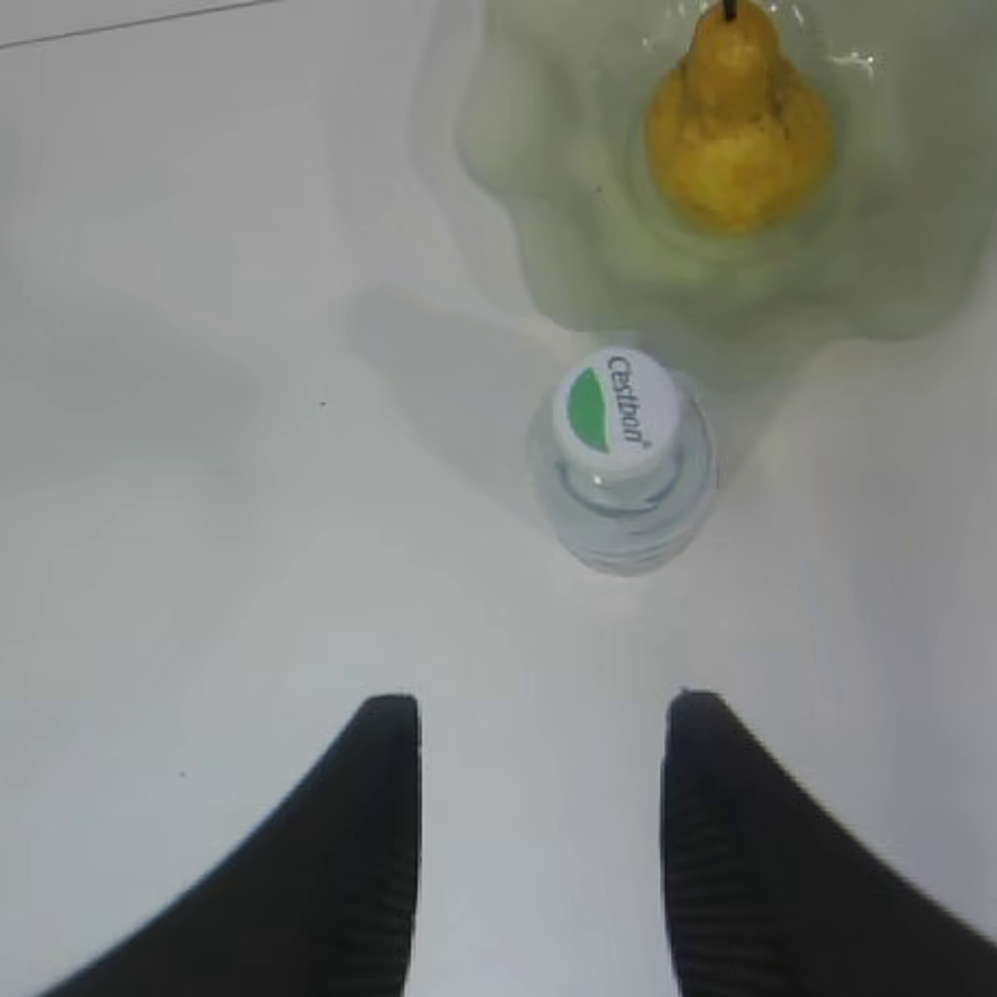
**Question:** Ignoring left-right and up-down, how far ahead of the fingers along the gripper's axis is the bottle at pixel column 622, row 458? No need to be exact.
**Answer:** About 15 cm.

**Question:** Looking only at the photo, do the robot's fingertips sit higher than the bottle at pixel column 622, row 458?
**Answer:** No.

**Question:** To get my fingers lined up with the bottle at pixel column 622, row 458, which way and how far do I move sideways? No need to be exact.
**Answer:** Right: 2 cm.

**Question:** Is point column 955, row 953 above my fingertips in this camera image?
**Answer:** No.

